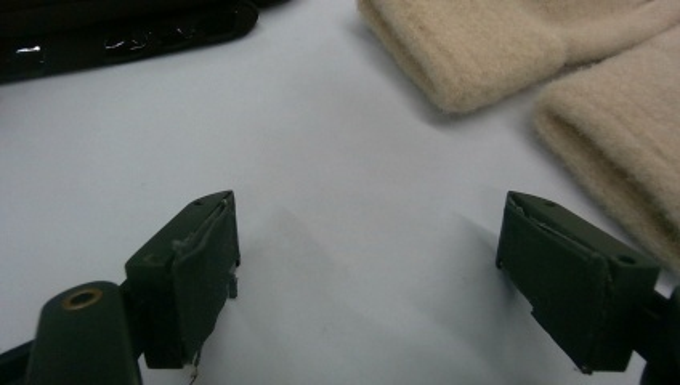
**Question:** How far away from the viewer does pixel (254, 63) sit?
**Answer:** 0.145 meters

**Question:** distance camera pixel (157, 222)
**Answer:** 0.109 meters

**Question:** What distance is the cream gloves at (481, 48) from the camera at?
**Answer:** 0.123 meters

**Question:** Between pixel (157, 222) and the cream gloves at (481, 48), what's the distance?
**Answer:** 0.124 meters

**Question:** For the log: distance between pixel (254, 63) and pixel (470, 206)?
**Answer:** 0.102 meters

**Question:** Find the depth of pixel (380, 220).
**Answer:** 0.110 meters

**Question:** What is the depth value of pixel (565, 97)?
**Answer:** 0.112 meters

